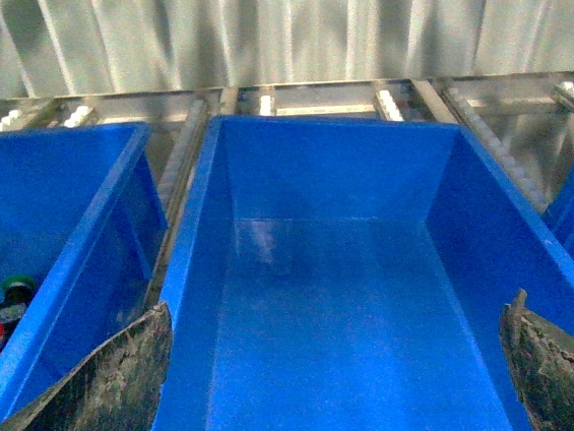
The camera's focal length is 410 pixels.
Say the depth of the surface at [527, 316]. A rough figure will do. 3 inches
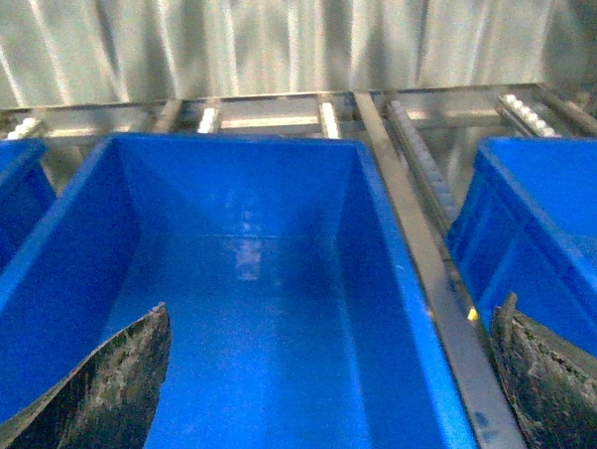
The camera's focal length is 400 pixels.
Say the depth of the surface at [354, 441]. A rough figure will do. 16 inches
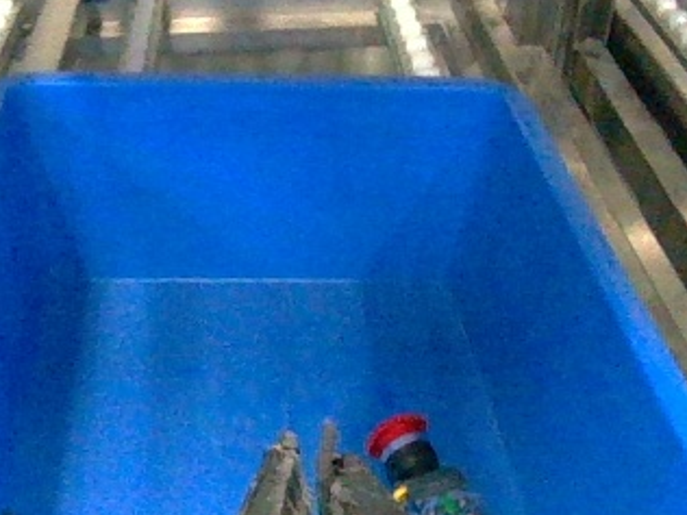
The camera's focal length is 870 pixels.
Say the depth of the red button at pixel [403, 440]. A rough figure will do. 21 inches
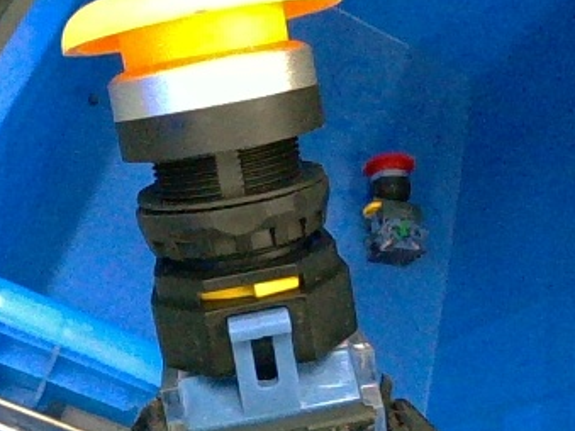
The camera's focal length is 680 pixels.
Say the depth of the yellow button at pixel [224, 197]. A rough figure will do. 3 inches
